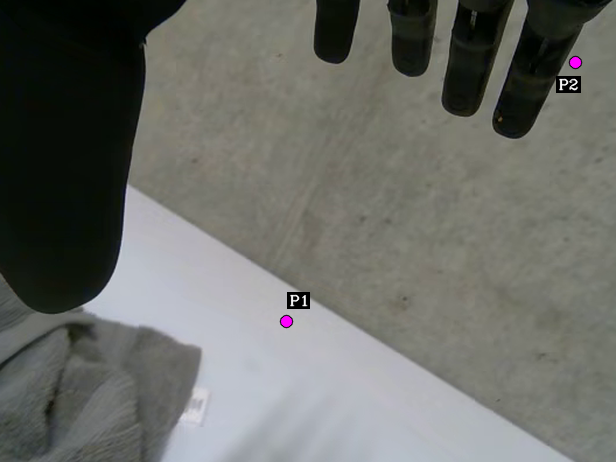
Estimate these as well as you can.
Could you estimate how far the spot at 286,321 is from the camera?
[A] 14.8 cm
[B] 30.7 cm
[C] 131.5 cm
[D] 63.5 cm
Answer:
D
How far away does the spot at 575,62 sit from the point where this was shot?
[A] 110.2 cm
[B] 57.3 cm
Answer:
B
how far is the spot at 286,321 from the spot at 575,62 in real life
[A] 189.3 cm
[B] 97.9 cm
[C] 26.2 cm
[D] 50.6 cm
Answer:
D
